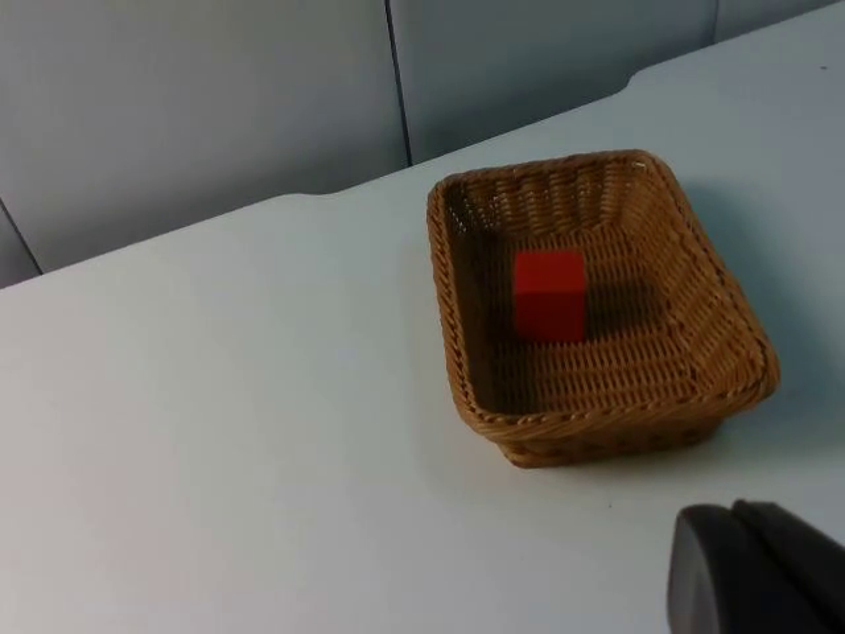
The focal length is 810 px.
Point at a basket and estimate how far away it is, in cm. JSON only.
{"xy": [608, 414], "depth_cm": 48.4}
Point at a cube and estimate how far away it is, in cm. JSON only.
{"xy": [548, 295], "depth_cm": 58.1}
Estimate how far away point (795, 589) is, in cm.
9.4
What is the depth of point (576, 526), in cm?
50.6
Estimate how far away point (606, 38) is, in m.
0.911
